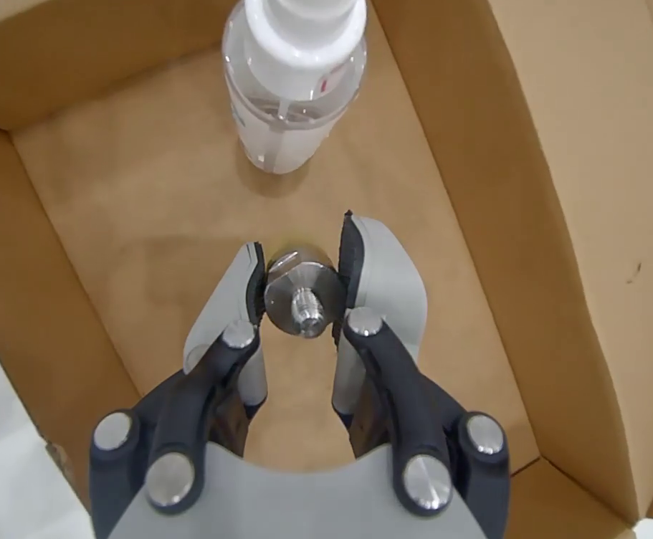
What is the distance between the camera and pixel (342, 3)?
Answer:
about 60 mm
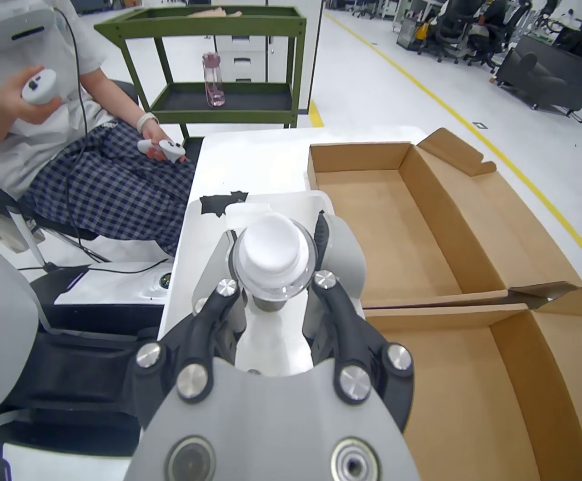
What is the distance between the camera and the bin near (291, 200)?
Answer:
about 311 mm
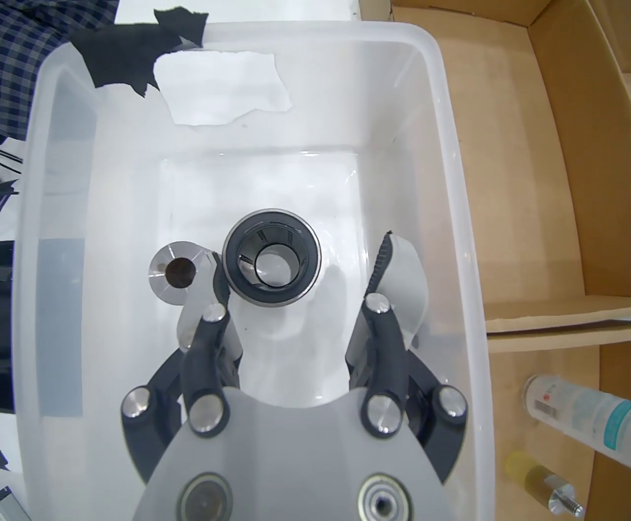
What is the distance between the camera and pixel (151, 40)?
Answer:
about 103 mm
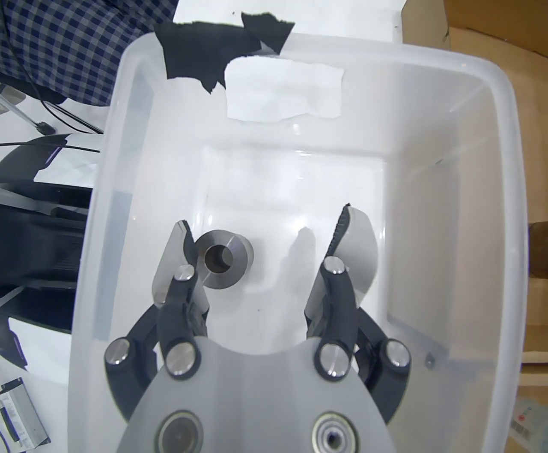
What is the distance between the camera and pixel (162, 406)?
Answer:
about 48 mm
